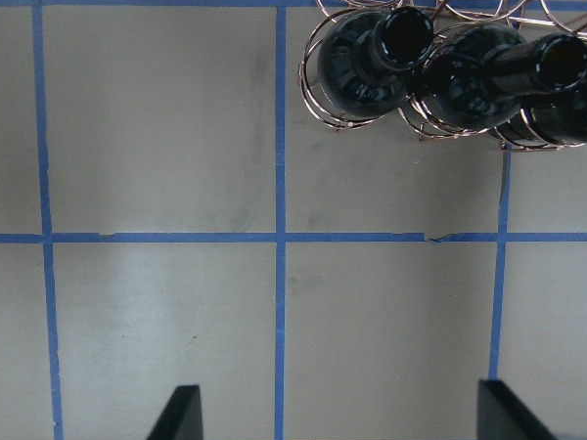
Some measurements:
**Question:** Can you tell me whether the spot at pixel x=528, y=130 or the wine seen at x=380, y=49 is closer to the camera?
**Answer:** the wine seen at x=380, y=49

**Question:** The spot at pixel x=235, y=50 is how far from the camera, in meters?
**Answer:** approximately 0.458 m

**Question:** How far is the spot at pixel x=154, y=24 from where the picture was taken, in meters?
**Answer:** approximately 0.455 m

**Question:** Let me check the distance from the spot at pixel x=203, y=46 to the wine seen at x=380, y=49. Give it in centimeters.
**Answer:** approximately 29.0 cm

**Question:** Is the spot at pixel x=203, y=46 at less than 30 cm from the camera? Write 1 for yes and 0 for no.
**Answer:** 0

